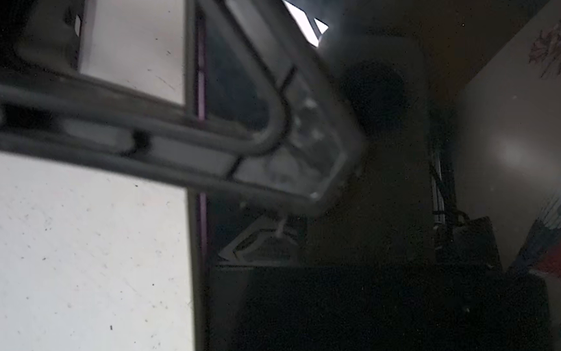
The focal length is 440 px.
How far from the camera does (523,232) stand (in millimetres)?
73

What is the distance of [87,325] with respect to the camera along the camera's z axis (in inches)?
9.67

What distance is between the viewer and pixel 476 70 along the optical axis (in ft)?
0.231

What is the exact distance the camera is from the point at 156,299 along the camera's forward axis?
0.246 meters

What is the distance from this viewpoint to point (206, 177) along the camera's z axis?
7.0 cm

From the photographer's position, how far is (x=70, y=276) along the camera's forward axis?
0.862ft

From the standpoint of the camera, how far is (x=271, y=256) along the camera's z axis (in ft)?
0.279

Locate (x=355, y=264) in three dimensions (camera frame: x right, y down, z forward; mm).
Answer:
(15, 16, 81)

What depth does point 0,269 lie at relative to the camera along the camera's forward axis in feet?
0.897

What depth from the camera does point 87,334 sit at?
0.243m
